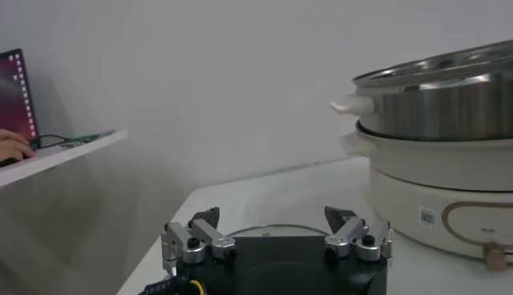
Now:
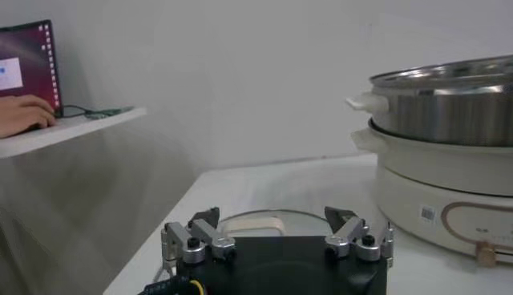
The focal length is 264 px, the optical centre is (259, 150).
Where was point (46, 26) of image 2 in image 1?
[16, 56]
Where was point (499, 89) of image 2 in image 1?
[486, 78]
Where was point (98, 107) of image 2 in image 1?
[77, 134]
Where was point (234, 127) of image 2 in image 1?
[221, 141]
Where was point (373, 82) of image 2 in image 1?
[356, 83]
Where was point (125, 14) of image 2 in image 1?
[99, 36]
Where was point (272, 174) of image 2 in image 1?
[263, 187]
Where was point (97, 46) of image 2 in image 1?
[72, 72]
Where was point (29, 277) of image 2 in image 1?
out of view
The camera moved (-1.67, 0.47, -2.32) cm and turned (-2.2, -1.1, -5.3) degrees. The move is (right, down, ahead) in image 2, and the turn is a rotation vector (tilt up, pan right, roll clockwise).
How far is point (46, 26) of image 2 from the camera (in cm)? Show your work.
Same point in image 1: (16, 56)
Lens distortion: small
Corrected for the turn = (16, 56) rotated by (2.2, 1.1, 5.3) degrees = (32, 24)
Parallax in x = 32 − 46 = -14 px
Pixels from centre = 32 − 259 = -227 px
Depth = (focal length × move right − pixels from centre × move ahead) ÷ parallax = (264 × (-1.67) − (-227) × (-2.32)) ÷ (-14) = (-440.88 − 526.64) ÷ (-14) = -967.52 ÷ (-14) = 69.1 cm
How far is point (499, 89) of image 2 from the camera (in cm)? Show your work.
Same point in image 1: (486, 78)
Lens distortion: small
Corrected for the turn = (486, 78) rotated by (2.2, 1.1, 5.3) degrees = (504, 88)
Parallax in x = 504 − 499 = 5 px, too small to triangulate
Depth by eye ≈ 25.2 cm
